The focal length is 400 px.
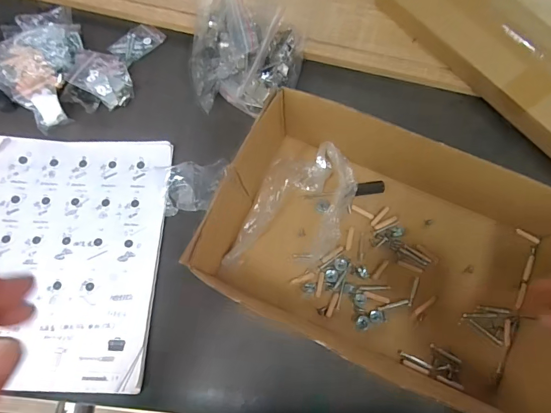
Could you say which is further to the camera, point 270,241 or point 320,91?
point 320,91

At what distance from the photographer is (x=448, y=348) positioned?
1.373ft

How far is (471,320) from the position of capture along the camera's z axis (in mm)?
424

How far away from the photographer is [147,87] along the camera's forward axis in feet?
1.778

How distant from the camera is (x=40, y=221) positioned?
491mm

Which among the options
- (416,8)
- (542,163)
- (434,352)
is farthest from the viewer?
(416,8)

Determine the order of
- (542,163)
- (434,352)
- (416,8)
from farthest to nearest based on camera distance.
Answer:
(416,8) → (542,163) → (434,352)

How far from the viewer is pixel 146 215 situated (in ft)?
1.592

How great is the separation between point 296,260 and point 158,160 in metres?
0.213

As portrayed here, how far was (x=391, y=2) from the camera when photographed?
530mm

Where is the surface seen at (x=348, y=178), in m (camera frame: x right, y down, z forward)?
(0.085, -0.032, 0.455)

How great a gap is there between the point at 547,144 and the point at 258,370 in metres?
0.421

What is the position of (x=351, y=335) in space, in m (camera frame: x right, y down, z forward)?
(0.083, 0.140, 0.425)

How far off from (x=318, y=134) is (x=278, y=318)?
0.215 metres

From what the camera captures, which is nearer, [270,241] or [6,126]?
[270,241]

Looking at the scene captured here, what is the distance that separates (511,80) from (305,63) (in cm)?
25.3

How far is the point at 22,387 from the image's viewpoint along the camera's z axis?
0.433 metres

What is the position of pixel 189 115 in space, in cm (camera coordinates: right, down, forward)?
(-11.3, -12.0, 53.4)

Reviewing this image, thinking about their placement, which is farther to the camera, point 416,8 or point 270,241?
point 416,8

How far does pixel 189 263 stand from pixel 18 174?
30.0 centimetres

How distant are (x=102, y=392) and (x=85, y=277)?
125mm

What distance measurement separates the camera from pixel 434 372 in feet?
1.349

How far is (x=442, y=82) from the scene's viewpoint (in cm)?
50.0
